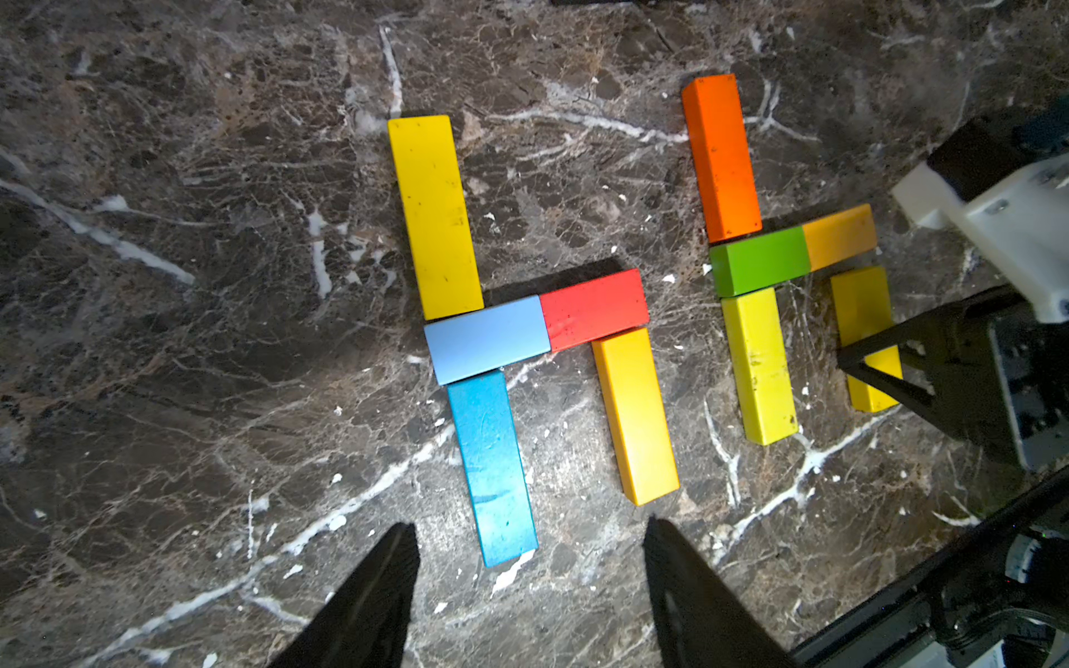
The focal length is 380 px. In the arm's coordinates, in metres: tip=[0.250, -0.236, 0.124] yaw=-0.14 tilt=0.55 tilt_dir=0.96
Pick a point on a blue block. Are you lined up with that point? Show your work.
Blue block: pixel (480, 407)
Spot straight below the gripper: (473, 435)
Error right in the image ~ 0.003 m
Error up in the image ~ 0.014 m
Image right, in the arm's axes = (cos(yaw), sin(yaw)) = (cos(-0.14), sin(-0.14)) = (0.990, -0.140)
Image up, in the arm's axes = (-sin(yaw), cos(yaw)) = (0.140, 0.990)
Move = error right * image right + error up * image up = 0.003 * (0.990, -0.140) + 0.014 * (0.140, 0.990) = (0.005, 0.013) m
Target = tip + move = (0.250, -0.236) + (0.005, 0.013) = (0.255, -0.223) m
Length of the move = sqrt(0.005**2 + 0.013**2) = 0.014 m
Lined up (within 0.02 m)? 0.014 < 0.02, so yes
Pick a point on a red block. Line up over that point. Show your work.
Red block: pixel (599, 307)
Spot straight below the gripper: (473, 435)
Error right in the image ~ 0.067 m
Error up in the image ~ 0.061 m
Image right, in the arm's axes = (cos(yaw), sin(yaw)) = (cos(-0.14), sin(-0.14)) = (0.990, -0.140)
Image up, in the arm's axes = (-sin(yaw), cos(yaw)) = (0.140, 0.990)
Move = error right * image right + error up * image up = 0.067 * (0.990, -0.140) + 0.061 * (0.140, 0.990) = (0.075, 0.051) m
Target = tip + move = (0.250, -0.236) + (0.075, 0.051) = (0.325, -0.185) m
Length of the move = sqrt(0.075**2 + 0.051**2) = 0.091 m
Lined up before the move (within 0.02 m)? 0.091 >= 0.02, so no
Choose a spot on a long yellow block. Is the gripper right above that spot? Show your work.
Long yellow block: pixel (629, 386)
Spot straight below the gripper: (473, 435)
Error right in the image ~ 0.086 m
Error up in the image ~ 0.020 m
Image right, in the arm's axes = (cos(yaw), sin(yaw)) = (cos(-0.14), sin(-0.14)) = (0.990, -0.140)
Image up, in the arm's axes = (-sin(yaw), cos(yaw)) = (0.140, 0.990)
Move = error right * image right + error up * image up = 0.086 * (0.990, -0.140) + 0.020 * (0.140, 0.990) = (0.088, 0.008) m
Target = tip + move = (0.250, -0.236) + (0.088, 0.008) = (0.338, -0.228) m
Length of the move = sqrt(0.088**2 + 0.008**2) = 0.088 m
Lined up (within 0.02 m)? 0.088 >= 0.02, so no
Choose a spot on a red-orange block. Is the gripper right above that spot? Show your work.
Red-orange block: pixel (718, 145)
Spot straight below the gripper: (473, 435)
Error right in the image ~ 0.144 m
Error up in the image ~ 0.153 m
Image right, in the arm's axes = (cos(yaw), sin(yaw)) = (cos(-0.14), sin(-0.14)) = (0.990, -0.140)
Image up, in the arm's axes = (-sin(yaw), cos(yaw)) = (0.140, 0.990)
Move = error right * image right + error up * image up = 0.144 * (0.990, -0.140) + 0.153 * (0.140, 0.990) = (0.164, 0.131) m
Target = tip + move = (0.250, -0.236) + (0.164, 0.131) = (0.414, -0.105) m
Length of the move = sqrt(0.164**2 + 0.131**2) = 0.210 m
Lined up (within 0.02 m)? 0.210 >= 0.02, so no
